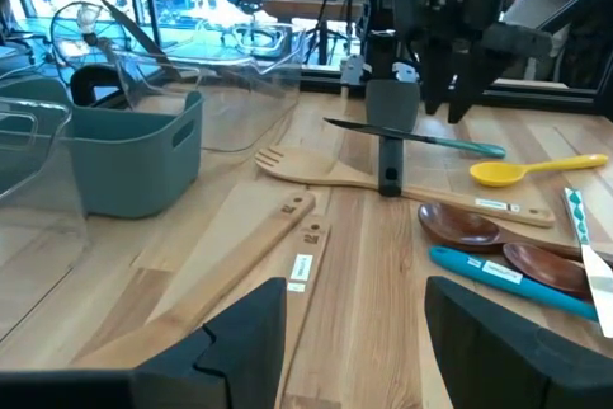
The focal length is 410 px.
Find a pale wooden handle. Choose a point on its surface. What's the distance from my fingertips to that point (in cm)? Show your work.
Where the fingertips would meet: at (360, 296), depth ≈ 11.0 cm
Pale wooden handle: at (538, 217), depth ≈ 38.2 cm
Ahead = object depth − fingertip depth = 38.2 − 11.0 = 27.2 cm
Right of the fingertips ≈ 19.2 cm
Down from the fingertips ≈ -2.5 cm
Straight-line distance = √(ahead² + right² + down²) = √(27.2² + 19.2² + (-2.5)²) = 33.4 cm
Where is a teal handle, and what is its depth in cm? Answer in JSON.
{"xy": [456, 262], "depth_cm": 31.6}
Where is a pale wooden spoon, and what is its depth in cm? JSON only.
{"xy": [296, 164], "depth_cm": 46.0}
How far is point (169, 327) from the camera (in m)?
0.256
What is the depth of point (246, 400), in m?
0.068
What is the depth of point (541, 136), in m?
0.569
